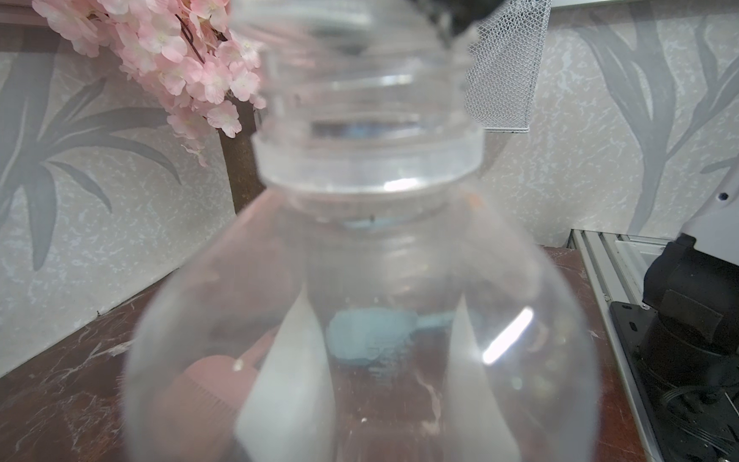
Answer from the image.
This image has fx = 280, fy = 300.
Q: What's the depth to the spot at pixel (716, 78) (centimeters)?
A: 39.9 centimeters
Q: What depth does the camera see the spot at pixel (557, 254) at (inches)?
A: 19.9 inches
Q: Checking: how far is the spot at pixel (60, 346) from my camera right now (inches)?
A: 16.6 inches
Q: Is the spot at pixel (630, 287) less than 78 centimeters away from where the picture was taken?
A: Yes
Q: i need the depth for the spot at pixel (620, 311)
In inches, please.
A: 14.5 inches
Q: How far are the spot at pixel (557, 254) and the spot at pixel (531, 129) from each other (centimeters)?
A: 22.2 centimeters
